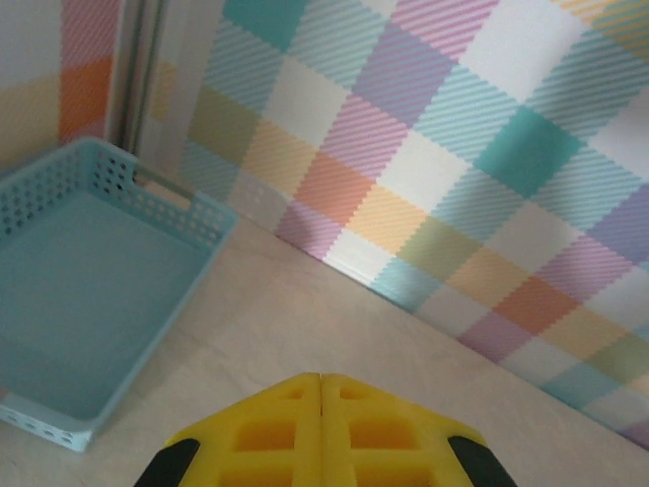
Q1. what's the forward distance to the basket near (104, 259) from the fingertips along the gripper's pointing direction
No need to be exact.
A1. approx. 34 centimetres

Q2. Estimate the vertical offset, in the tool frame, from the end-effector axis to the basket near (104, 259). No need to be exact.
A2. 14 centimetres down

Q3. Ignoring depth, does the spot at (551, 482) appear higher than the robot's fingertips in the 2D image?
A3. no

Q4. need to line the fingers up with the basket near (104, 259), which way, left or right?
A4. left

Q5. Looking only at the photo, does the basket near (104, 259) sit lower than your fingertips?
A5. no

